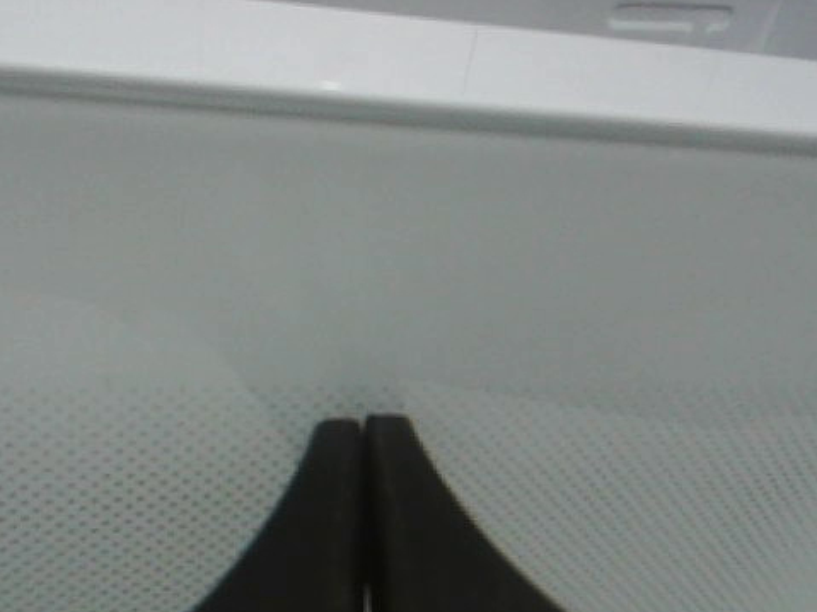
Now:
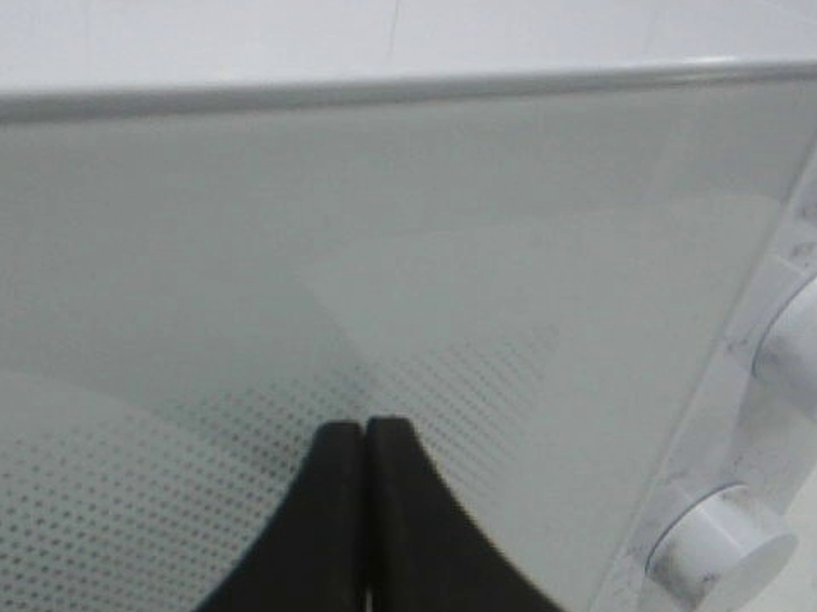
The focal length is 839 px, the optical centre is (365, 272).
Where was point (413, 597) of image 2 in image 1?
on the gripper
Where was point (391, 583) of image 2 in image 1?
on the gripper
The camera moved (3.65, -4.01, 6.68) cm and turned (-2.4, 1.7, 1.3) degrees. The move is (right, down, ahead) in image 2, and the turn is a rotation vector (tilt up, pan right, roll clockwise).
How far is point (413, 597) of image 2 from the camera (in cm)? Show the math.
In image 1: it moves with the camera, so can't triangulate
Estimated depth ≈ 7.5 cm
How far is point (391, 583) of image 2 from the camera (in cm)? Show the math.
In image 1: it moves with the camera, so can't triangulate
Estimated depth ≈ 8.0 cm
